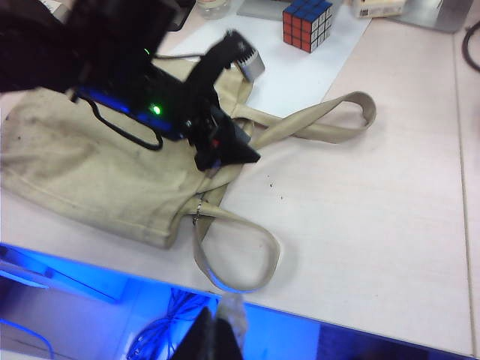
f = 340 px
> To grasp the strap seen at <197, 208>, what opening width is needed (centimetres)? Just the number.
10.8
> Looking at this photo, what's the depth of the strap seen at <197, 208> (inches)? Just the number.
16.9
